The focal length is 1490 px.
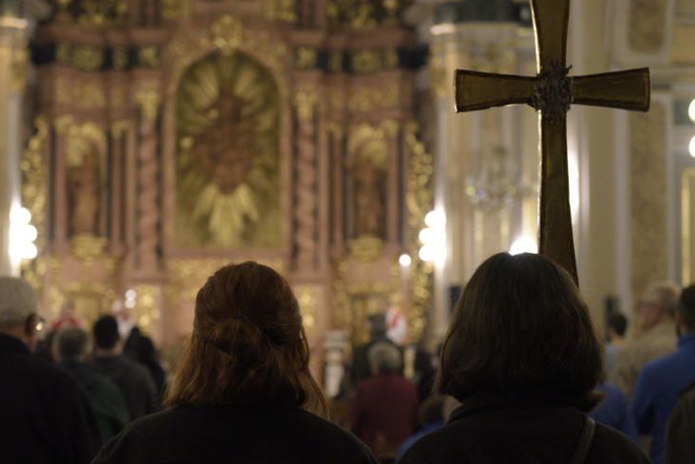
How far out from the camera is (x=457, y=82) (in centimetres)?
425

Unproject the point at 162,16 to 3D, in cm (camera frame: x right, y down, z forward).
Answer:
(-319, -372, 2575)

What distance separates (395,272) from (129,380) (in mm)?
17310

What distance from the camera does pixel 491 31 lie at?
21447mm

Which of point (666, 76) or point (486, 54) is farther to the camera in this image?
point (486, 54)

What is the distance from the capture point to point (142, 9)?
26071 millimetres

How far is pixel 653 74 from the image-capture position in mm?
14515

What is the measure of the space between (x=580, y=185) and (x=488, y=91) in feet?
32.2

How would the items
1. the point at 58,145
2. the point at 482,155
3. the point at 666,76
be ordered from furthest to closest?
the point at 58,145 > the point at 482,155 > the point at 666,76

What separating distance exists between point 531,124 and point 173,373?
729 inches

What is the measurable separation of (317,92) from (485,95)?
70.4ft

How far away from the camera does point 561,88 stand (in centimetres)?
422

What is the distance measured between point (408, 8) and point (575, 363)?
2332cm

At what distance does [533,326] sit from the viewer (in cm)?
281

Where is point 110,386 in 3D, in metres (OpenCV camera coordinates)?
(-1.17, 0.76, 7.34)

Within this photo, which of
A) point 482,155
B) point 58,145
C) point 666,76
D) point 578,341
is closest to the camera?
point 578,341

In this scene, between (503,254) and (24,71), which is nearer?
(503,254)

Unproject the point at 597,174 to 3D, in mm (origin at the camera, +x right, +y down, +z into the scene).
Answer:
(2310, -527, 13913)

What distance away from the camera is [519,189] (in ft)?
66.1

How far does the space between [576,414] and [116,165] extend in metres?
23.5

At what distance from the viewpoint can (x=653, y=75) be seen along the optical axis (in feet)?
47.7

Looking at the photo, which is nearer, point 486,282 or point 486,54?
point 486,282

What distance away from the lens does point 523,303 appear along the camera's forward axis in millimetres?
2819
